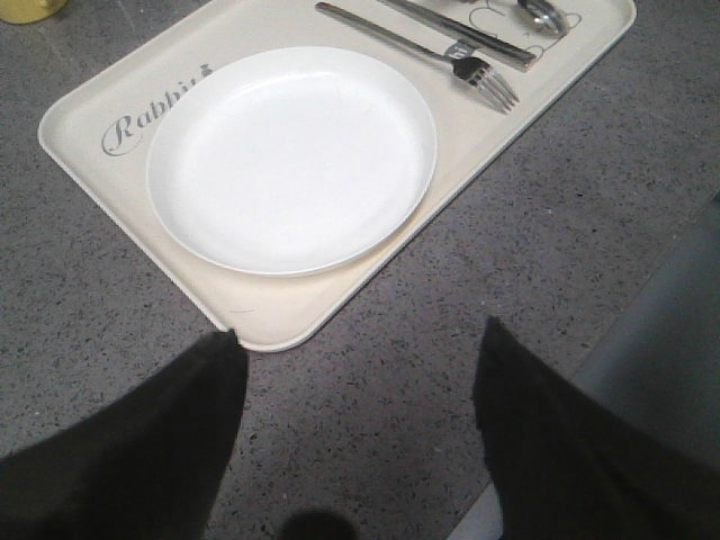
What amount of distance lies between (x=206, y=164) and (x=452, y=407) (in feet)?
0.724

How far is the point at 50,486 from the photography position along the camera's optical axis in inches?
2.54

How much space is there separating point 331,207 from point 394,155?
55 mm

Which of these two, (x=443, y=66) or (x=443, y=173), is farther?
(x=443, y=66)

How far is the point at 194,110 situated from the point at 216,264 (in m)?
0.118

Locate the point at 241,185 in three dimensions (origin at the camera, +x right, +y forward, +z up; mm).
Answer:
(-78, 358, 39)

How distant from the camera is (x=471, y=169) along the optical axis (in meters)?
0.349

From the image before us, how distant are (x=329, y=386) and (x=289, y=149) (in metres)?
0.163

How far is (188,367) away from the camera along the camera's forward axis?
9.7cm

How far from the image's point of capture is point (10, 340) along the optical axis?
320 millimetres

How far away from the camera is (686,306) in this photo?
297mm

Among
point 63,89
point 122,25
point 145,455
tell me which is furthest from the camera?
point 122,25

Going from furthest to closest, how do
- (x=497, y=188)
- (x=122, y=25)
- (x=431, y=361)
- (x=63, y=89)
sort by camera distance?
(x=122, y=25), (x=63, y=89), (x=497, y=188), (x=431, y=361)

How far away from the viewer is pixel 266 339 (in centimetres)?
30.3

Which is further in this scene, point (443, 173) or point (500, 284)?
point (443, 173)

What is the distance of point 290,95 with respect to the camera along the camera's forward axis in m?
0.395

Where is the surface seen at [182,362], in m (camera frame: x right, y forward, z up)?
(-0.032, 0.099, -0.021)

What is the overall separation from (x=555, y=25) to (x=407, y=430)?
30.9 centimetres

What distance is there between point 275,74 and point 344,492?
0.280 metres

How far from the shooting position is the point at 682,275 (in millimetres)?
306

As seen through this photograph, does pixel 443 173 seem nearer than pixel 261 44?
Yes

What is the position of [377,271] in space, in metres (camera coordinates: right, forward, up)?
(0.009, 0.317, -0.015)

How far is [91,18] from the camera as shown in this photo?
0.469 meters
